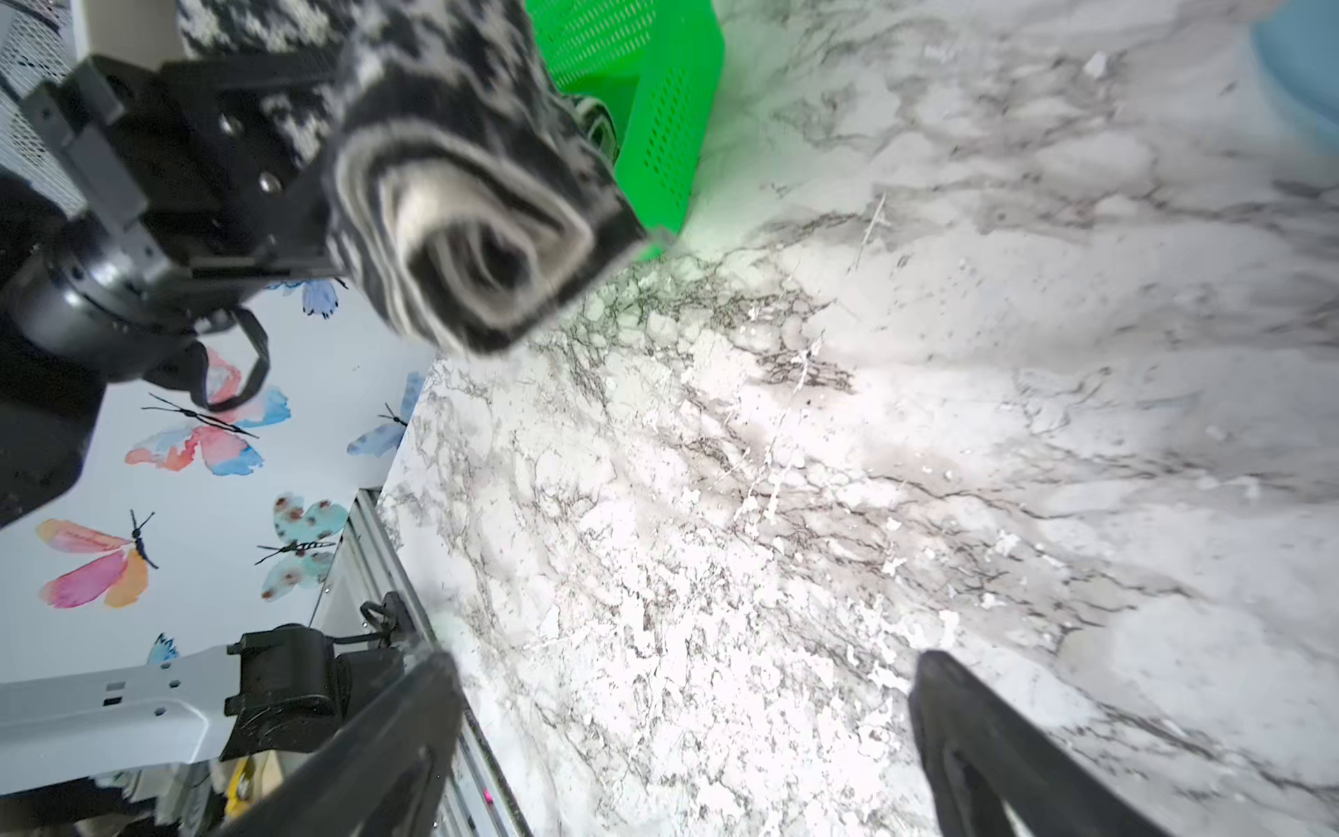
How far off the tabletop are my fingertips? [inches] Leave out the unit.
7.2

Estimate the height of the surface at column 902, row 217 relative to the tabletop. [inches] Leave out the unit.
0.0

